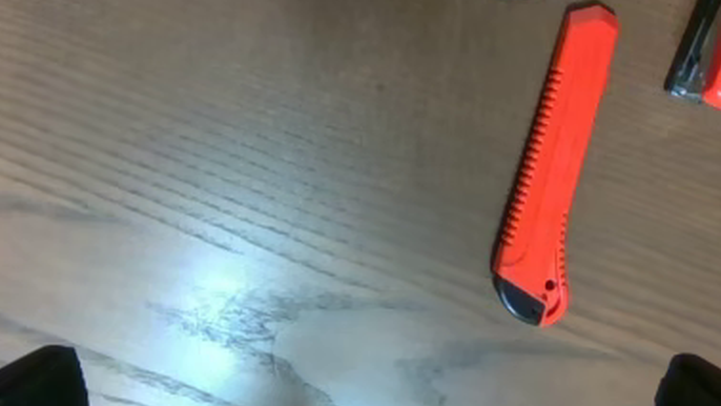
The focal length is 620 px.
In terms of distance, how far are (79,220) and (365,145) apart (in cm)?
13.5

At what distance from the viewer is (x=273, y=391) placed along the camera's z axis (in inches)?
12.12

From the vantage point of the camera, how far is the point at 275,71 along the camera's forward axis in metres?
0.275

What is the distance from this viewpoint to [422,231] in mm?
294

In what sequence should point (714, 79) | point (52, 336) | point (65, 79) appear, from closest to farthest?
point (714, 79)
point (65, 79)
point (52, 336)

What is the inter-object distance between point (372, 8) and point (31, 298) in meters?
0.207

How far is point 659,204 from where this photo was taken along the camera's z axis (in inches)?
11.71

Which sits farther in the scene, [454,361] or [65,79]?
[454,361]

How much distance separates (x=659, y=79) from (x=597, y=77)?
0.035 meters

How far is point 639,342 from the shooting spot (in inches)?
12.29

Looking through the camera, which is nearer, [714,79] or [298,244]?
[714,79]

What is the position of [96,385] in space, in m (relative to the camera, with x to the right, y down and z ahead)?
(-0.127, 0.087, 0.302)

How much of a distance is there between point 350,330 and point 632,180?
0.153 m

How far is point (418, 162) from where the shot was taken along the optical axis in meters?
0.287

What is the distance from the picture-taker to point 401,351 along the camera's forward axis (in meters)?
0.307

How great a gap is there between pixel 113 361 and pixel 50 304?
0.040m

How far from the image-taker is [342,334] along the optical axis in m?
0.303

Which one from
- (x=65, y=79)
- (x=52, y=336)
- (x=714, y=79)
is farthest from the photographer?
(x=52, y=336)

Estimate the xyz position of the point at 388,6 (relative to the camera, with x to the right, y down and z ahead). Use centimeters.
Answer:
(1.2, -8.8, 27.2)

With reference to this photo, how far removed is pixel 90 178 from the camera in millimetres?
281

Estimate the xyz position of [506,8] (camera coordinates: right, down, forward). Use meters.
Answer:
(0.066, -0.088, 0.274)

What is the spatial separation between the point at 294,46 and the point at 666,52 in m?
0.172

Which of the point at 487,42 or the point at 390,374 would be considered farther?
the point at 390,374
